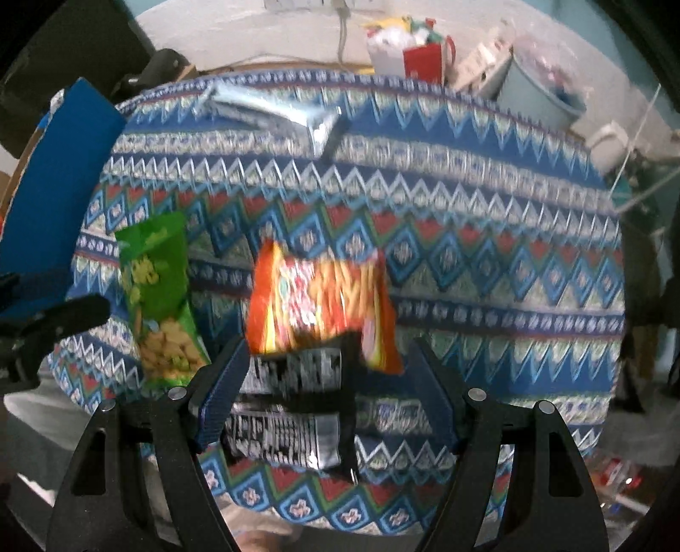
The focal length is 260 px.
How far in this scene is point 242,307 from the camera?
0.637 ft

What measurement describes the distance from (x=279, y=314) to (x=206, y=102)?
22.0cm

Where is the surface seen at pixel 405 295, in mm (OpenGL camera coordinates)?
(56, -15, -187)

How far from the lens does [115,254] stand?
200 mm

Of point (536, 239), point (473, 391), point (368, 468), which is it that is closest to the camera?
point (473, 391)

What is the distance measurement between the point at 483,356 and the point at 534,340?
0.052 meters

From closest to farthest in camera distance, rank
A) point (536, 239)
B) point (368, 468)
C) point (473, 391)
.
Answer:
point (473, 391) → point (368, 468) → point (536, 239)

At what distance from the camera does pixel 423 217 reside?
7.70 inches

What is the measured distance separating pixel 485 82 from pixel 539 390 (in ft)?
2.298

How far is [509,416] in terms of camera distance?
62 millimetres

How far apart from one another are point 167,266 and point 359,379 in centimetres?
16.0

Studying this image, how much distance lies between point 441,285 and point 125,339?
282 millimetres

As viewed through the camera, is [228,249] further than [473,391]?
Yes

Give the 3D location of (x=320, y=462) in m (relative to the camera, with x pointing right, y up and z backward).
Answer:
(-0.005, -0.096, -0.109)

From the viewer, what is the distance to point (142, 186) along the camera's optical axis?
8.39 inches

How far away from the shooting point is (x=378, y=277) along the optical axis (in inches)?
6.06

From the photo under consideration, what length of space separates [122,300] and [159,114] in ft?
0.718

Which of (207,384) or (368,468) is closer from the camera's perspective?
(207,384)

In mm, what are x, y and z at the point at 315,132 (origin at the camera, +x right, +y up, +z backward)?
(-11, 115, -189)

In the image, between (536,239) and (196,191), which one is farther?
(196,191)

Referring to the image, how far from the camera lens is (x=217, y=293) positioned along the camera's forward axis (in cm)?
19.7

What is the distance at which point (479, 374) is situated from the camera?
16.7 cm

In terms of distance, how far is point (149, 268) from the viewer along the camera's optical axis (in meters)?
0.155
